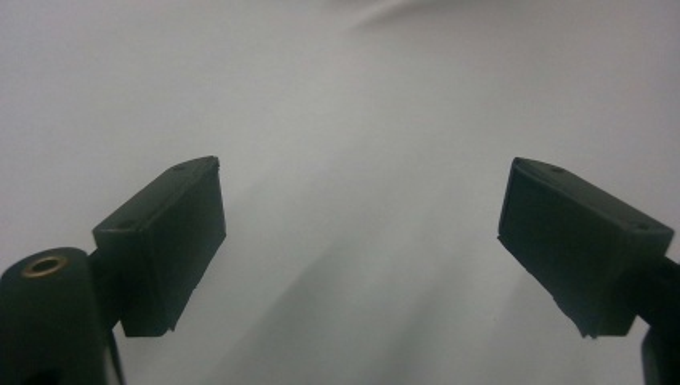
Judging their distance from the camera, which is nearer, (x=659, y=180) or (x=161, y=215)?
(x=161, y=215)

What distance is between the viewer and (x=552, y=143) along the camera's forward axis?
175 mm

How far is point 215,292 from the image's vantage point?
0.122m

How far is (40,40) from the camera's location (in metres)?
0.213

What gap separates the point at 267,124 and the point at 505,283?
12.8 cm

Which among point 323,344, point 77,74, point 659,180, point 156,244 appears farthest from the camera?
point 77,74

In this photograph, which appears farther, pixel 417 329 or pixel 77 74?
pixel 77 74

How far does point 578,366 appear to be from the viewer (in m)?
0.111

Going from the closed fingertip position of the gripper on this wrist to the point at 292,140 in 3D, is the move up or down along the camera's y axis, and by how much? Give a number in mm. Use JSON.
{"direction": "up", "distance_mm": 32}

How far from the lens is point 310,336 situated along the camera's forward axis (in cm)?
11.4

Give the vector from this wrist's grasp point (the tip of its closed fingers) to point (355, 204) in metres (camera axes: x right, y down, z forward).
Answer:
(-0.004, -0.001, 0.035)

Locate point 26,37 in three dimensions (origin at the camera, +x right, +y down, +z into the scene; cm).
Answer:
(-19.3, -9.6, 21.4)

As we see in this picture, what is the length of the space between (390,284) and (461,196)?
5.4 cm

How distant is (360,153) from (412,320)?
7.9 centimetres

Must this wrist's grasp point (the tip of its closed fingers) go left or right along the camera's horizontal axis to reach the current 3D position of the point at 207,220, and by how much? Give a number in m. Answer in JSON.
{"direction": "left", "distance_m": 0.045}

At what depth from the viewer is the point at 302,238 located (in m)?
0.137

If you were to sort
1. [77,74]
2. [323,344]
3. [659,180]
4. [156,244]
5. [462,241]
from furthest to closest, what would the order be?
[77,74], [659,180], [462,241], [323,344], [156,244]

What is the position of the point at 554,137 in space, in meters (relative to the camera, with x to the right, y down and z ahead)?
(0.111, -0.028, 0.177)

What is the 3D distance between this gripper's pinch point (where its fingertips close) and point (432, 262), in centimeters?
3.8

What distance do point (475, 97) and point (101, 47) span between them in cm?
22.6

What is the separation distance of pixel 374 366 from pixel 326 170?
83 mm

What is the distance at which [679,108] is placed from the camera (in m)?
0.196

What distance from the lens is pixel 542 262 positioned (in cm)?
8.0

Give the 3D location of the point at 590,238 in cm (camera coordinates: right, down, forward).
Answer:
(5.0, 0.9, 6.8)

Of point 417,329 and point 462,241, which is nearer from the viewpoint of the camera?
point 417,329

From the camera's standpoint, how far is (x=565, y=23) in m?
0.250

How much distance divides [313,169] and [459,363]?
9.5cm
